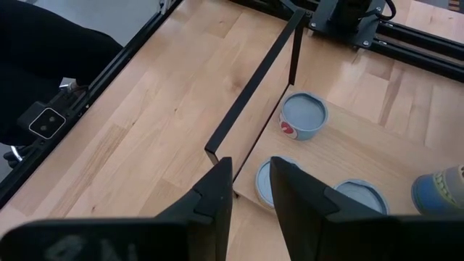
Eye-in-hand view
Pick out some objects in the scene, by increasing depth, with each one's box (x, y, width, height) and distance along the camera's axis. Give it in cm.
black metal frame: [204, 7, 106, 157], 25.3 cm
blue-gray round cup: [334, 179, 55, 36], 26.2 cm
blue patterned cup: [412, 165, 52, 50], 26.9 cm
blue-gray round cup: [255, 156, 46, 53], 28.4 cm
blue-gray round cup: [279, 92, 49, 49], 33.2 cm
light wooden board: [233, 102, 226, 113], 34.1 cm
black metal frame: [0, 0, 182, 208], 35.6 cm
light wooden board: [0, 0, 464, 260], 38.2 cm

